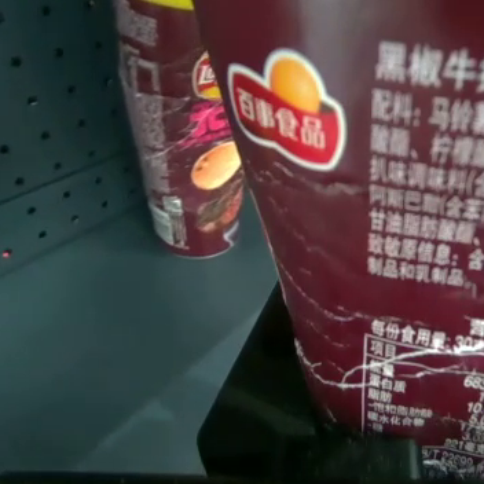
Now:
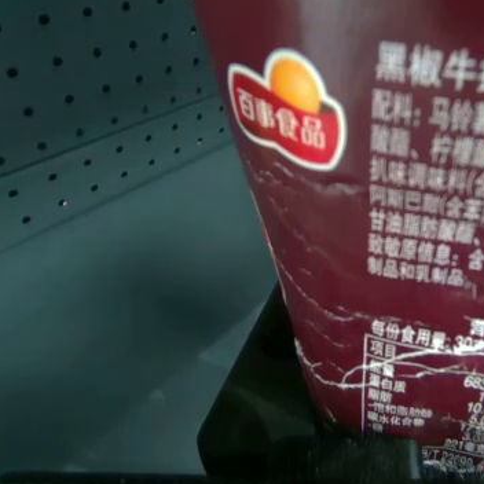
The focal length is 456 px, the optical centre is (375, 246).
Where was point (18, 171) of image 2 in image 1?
[37, 189]
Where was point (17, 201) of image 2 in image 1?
[34, 217]
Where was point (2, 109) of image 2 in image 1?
[21, 134]
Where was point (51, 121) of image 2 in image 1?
[65, 144]
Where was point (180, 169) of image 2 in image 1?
hidden
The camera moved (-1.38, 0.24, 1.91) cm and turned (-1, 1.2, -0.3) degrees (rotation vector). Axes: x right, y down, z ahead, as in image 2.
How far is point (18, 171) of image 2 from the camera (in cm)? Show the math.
In image 1: (37, 189)
Lens distortion: too large to triangulate
Depth by eye ≈ 28.3 cm
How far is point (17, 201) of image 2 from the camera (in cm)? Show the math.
In image 1: (34, 217)
Lens distortion: too large to triangulate
Depth by eye ≈ 29.0 cm
